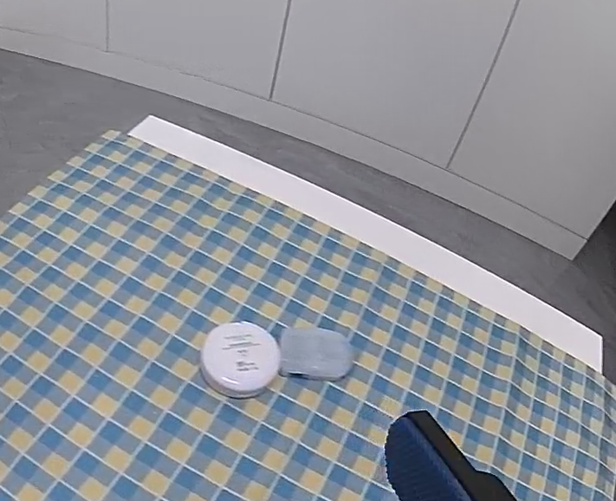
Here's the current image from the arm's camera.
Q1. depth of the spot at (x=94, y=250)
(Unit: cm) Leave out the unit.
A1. 40.8

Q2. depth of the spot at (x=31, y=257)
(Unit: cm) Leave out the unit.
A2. 38.6

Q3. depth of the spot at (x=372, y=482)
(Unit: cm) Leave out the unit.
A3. 34.3

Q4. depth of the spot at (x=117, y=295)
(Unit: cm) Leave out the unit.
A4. 38.5

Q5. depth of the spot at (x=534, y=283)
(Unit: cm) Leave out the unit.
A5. 124.4

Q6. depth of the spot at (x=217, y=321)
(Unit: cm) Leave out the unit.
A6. 39.6

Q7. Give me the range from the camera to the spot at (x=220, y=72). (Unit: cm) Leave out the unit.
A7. 127.5

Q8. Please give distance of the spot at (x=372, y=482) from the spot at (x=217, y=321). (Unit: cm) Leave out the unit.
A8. 16.6

